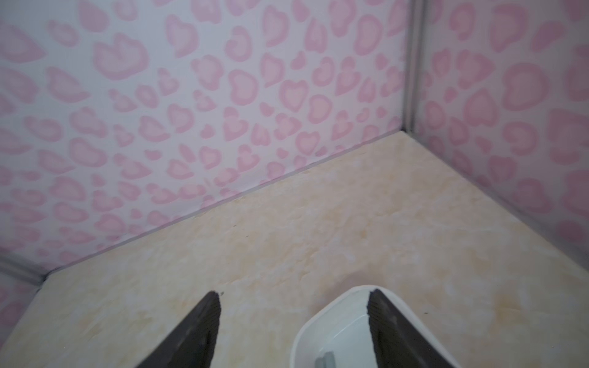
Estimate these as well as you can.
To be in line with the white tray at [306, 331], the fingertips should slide 0.020 m to the right.
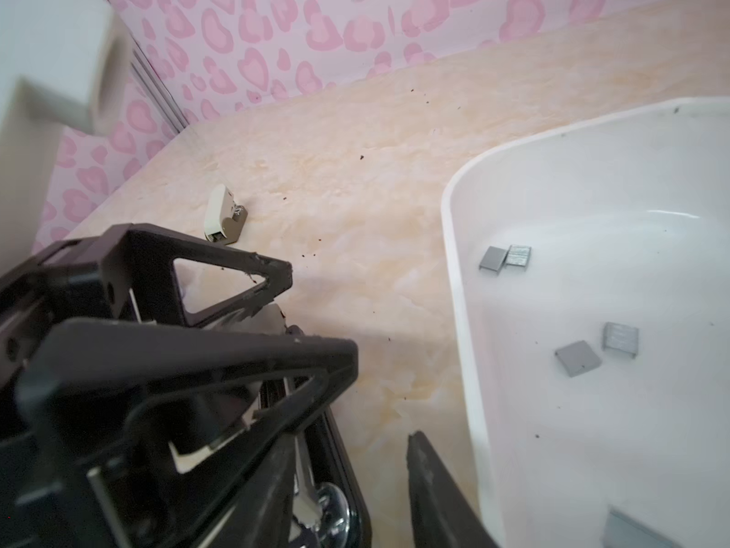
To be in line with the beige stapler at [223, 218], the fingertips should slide 0.135 m to the left.
